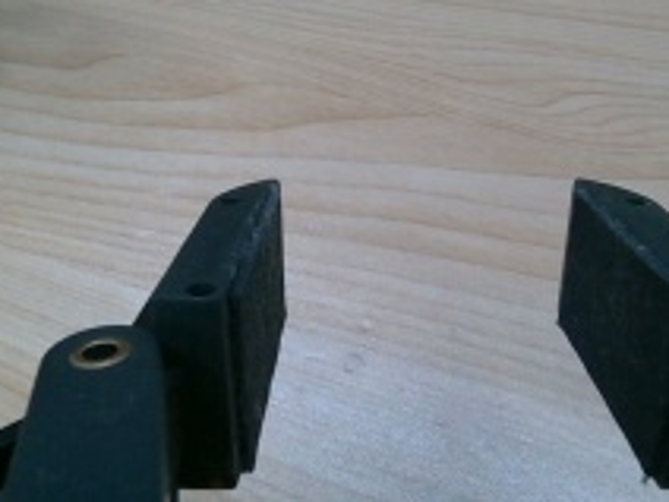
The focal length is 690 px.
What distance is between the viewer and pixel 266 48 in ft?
0.788

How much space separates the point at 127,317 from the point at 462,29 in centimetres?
15.4

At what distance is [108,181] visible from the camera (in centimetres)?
20.0

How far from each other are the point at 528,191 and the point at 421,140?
0.036m

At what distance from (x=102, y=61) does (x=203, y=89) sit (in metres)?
0.042

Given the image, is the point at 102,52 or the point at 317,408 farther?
the point at 102,52

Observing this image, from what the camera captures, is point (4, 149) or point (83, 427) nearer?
point (83, 427)

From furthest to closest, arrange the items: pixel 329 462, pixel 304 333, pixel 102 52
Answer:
pixel 102 52 > pixel 304 333 > pixel 329 462

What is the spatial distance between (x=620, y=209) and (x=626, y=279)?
1.2 cm

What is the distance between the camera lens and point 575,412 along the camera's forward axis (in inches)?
5.78

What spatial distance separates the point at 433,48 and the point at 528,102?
1.64 inches

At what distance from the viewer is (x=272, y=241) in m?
0.098

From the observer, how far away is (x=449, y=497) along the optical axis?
13.7 centimetres

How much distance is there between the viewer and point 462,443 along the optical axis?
14.4cm

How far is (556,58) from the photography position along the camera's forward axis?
228mm

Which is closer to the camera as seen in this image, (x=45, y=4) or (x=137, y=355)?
(x=137, y=355)

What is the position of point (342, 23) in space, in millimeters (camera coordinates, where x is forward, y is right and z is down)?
(248, 3, -84)

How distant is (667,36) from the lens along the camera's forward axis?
23.4 cm

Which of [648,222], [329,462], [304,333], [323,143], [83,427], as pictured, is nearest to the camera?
[83,427]

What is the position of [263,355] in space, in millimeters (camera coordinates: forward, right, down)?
(88, -9, 13)

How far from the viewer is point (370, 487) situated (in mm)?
139

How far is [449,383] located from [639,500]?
0.044 metres

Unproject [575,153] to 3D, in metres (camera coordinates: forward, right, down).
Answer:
(0.198, 0.071, -0.029)
